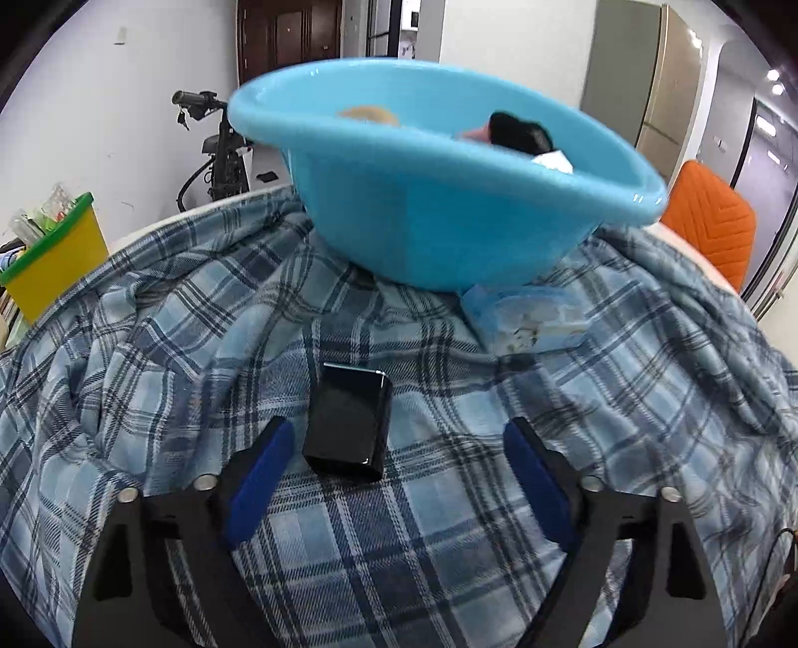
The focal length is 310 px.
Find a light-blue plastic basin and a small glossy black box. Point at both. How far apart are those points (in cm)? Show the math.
Light-blue plastic basin: pixel (439, 215), depth ≈ 12.1 cm
Small glossy black box: pixel (349, 419), depth ≈ 11.1 cm
Difference across the image ≈ 8.9 cm
Depth difference = 12.1 − 11.1 = 1.0 cm
Distance = √(difference across the image² + depth difference²) = √(8.9² + 1.0²) = 9.0 cm
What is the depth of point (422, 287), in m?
0.19
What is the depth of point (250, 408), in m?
0.12
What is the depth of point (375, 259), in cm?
17.5
